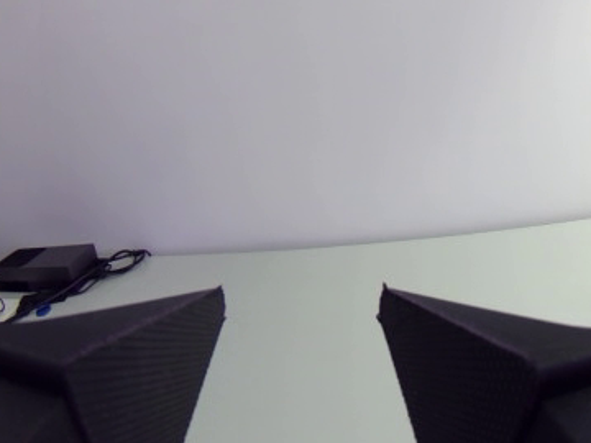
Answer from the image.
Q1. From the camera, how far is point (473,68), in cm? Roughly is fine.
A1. 58 centimeters, roughly.

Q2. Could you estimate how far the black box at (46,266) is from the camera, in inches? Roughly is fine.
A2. The depth is 23 inches.

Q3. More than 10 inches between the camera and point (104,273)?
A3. Yes.

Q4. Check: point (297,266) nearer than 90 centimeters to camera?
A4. Yes.

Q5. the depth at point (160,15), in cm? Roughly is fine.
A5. Depth: 58 centimeters.

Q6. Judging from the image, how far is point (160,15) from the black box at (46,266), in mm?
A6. approx 518 millimeters

